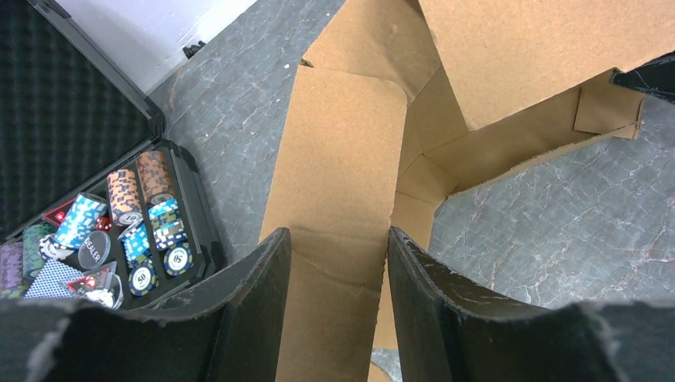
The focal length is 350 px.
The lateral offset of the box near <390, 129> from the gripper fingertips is 1 in to the right.
